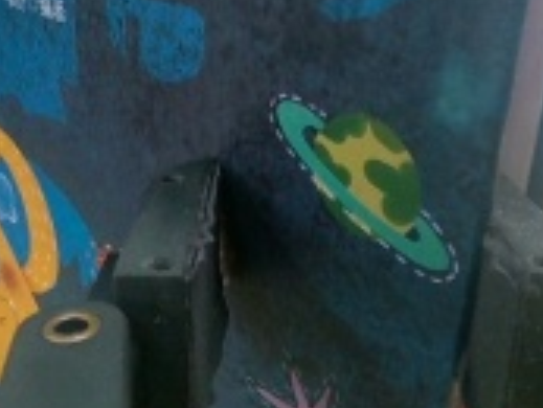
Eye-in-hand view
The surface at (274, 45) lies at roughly 0.083 meters from the camera.
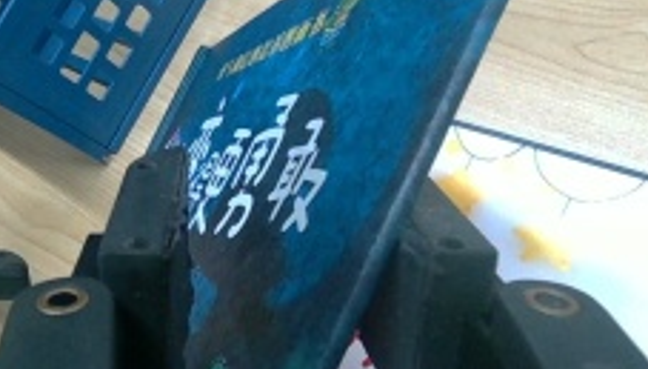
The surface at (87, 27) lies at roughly 0.247 meters from the camera.
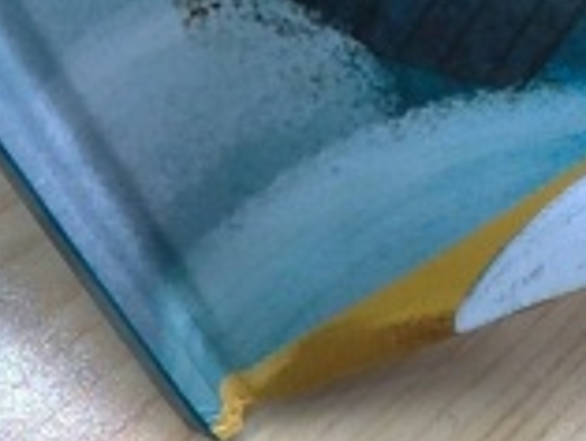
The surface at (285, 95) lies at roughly 0.088 meters from the camera.
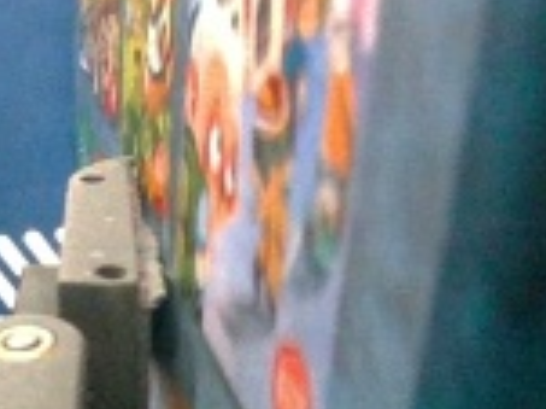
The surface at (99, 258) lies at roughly 0.096 meters from the camera.
